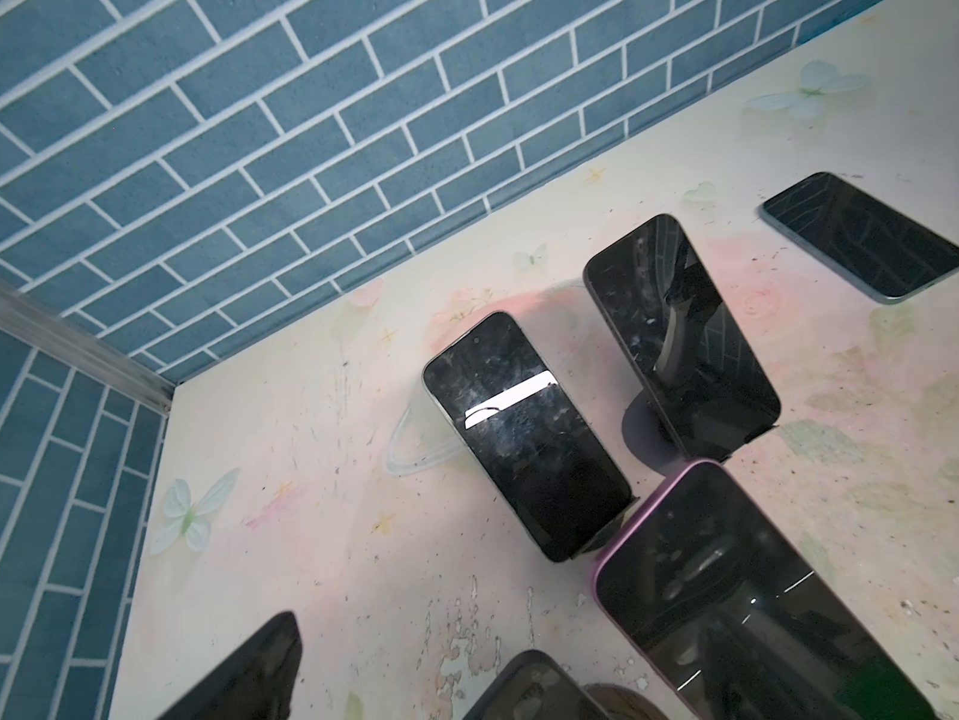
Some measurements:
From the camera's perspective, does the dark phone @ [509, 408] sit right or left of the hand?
Right
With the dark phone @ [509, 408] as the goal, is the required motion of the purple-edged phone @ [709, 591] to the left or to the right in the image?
Left
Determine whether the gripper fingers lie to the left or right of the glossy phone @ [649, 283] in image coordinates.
Left
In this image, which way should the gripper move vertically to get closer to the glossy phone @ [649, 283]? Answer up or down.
Up
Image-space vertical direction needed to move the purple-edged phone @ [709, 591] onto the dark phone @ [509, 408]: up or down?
Up
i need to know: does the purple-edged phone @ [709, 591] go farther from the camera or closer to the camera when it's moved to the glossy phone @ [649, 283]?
Farther
